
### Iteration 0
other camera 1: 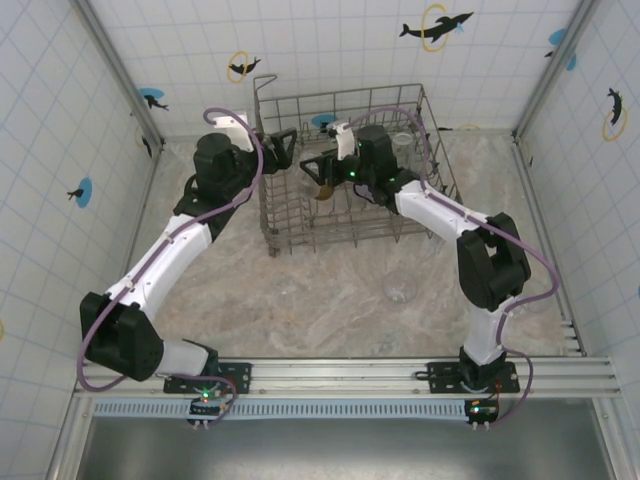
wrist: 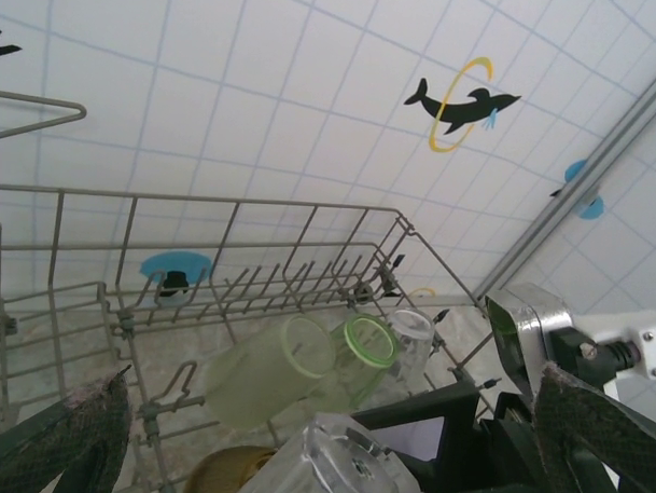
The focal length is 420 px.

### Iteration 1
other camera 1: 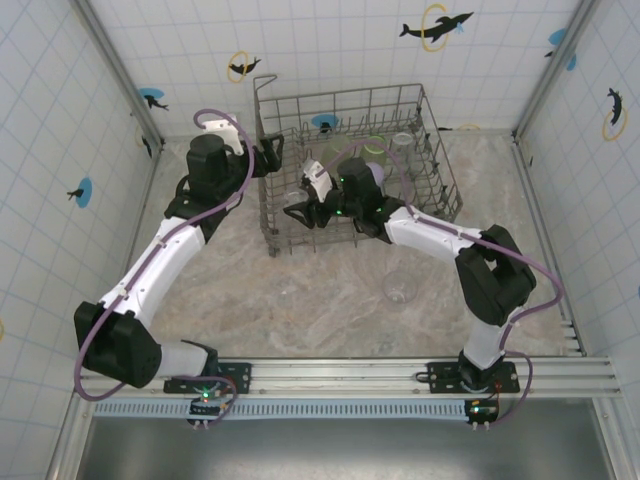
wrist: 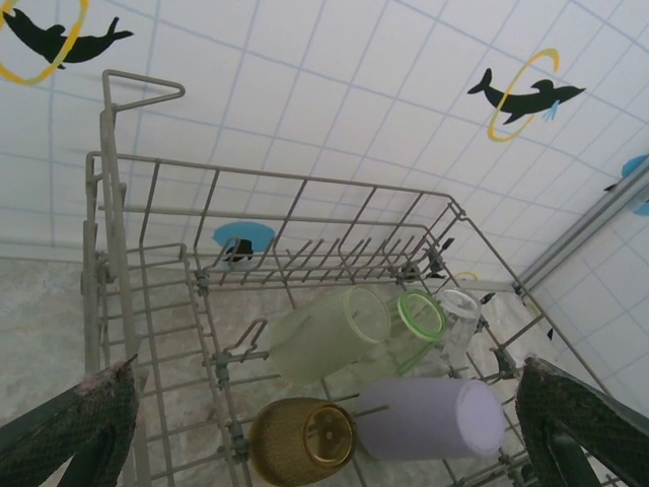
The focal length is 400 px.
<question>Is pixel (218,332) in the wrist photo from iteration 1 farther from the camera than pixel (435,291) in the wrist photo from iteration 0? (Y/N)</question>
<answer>N.</answer>
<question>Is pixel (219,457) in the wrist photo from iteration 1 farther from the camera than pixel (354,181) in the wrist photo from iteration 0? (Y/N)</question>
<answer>N.</answer>

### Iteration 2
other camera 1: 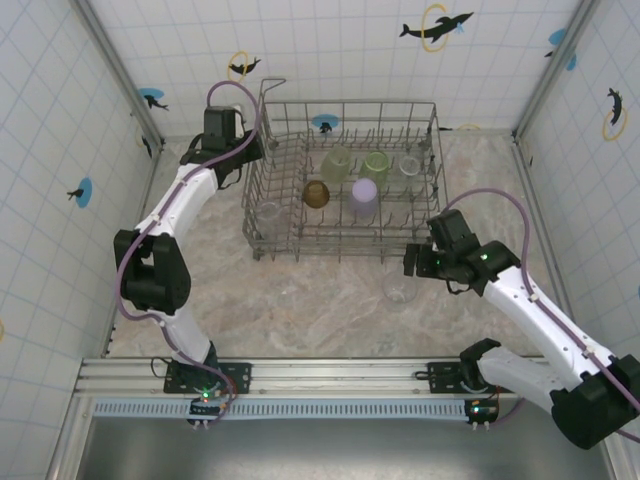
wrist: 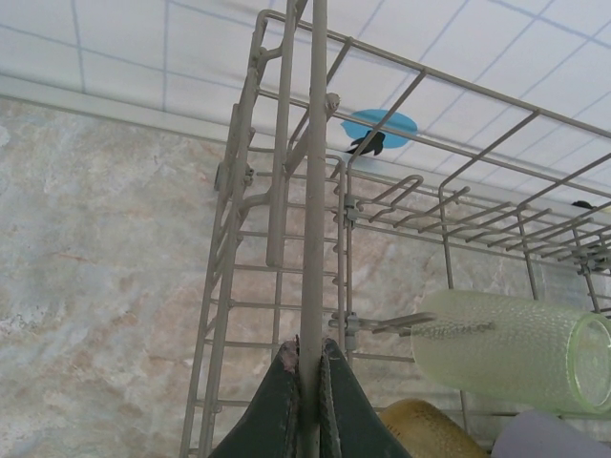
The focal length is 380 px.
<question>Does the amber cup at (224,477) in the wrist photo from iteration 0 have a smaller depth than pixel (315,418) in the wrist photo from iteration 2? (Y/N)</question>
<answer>N.</answer>
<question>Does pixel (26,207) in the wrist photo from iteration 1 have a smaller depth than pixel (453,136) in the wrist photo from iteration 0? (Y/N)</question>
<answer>Y.</answer>
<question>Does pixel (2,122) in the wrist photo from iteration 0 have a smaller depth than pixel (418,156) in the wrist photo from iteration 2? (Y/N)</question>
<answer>Y.</answer>
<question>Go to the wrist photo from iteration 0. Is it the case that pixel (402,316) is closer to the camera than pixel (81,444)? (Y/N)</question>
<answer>N.</answer>
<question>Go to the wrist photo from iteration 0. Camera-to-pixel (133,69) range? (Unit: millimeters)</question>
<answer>369</answer>
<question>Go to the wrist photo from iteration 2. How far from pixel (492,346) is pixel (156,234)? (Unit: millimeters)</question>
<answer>269</answer>
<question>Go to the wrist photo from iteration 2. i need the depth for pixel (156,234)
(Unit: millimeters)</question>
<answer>318</answer>
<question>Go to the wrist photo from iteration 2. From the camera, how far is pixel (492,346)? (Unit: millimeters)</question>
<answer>236</answer>
